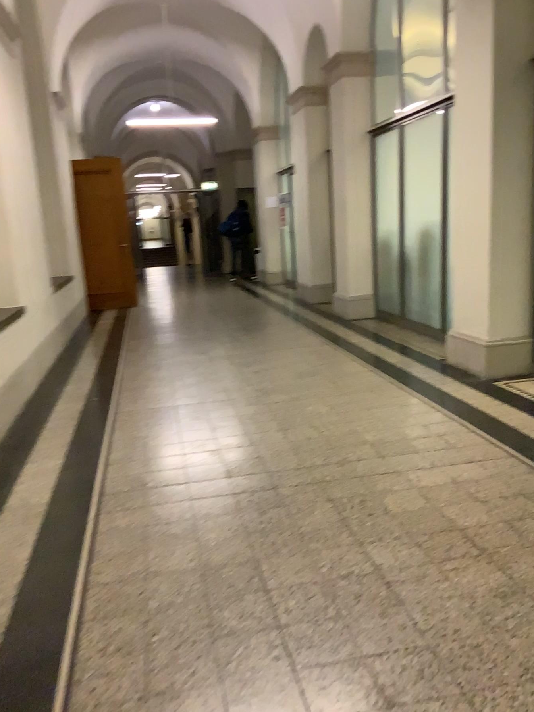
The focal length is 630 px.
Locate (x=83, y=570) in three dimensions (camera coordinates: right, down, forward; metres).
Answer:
(-0.67, 0.79, 2.32)

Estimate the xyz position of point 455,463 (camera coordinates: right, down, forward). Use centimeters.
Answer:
(93, 53, 310)

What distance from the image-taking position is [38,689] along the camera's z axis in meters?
1.73

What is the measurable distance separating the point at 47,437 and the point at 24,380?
75cm

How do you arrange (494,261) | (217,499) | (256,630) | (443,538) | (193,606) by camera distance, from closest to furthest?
(256,630) → (193,606) → (443,538) → (217,499) → (494,261)

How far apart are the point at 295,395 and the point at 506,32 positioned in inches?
111

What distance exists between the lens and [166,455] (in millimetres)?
3443

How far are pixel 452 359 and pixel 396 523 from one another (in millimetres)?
2686

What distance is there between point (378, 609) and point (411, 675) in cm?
30

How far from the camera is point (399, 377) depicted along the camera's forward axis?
472 centimetres

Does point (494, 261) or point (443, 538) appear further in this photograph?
point (494, 261)

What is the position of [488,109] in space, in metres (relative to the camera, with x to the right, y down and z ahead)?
(1.52, -1.69, 4.32)

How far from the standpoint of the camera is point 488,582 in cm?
211

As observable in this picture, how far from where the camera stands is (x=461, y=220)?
487 cm

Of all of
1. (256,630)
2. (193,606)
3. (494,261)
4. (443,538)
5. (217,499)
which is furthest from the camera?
(494,261)

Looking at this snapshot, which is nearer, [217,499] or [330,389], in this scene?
[217,499]

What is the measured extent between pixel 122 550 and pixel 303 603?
0.79 metres

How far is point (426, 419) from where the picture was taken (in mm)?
3780

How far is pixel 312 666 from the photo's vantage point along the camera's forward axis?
176 cm

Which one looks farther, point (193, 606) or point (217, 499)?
point (217, 499)

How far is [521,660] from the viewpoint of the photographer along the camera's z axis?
174 cm

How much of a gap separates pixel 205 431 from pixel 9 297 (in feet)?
6.85

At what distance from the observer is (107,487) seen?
306 cm
